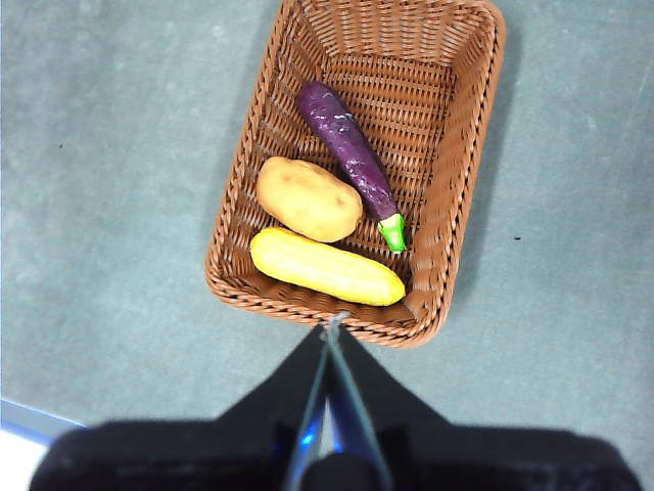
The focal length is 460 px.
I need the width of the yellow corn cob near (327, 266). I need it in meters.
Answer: Best guess: 0.038 m.
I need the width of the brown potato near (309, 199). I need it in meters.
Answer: Best guess: 0.056 m.
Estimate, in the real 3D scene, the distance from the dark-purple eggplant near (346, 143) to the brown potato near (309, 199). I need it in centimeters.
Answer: Estimated: 6.2 cm.
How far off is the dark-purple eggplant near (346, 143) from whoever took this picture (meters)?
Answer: Approximately 0.381 m.
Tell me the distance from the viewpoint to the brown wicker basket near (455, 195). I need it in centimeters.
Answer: It's roughly 35.3 cm from the lens.
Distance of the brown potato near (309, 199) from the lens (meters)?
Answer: 0.358 m.
